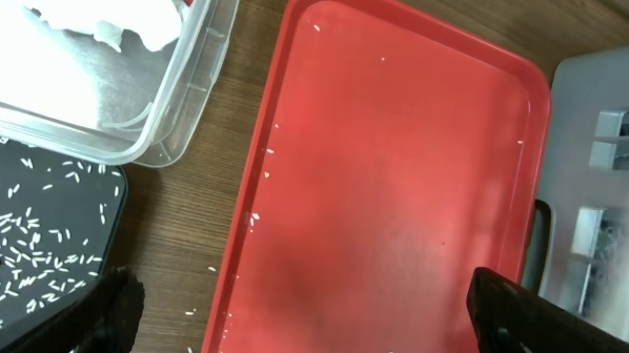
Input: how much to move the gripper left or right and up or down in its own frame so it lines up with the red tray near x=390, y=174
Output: Right 80 millimetres, down 77 millimetres
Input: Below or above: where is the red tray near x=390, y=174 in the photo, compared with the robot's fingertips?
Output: Above
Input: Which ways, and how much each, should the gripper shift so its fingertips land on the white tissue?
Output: Left 137 millimetres, up 62 millimetres, forward 169 millimetres
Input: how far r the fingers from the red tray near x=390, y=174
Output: 239 millimetres
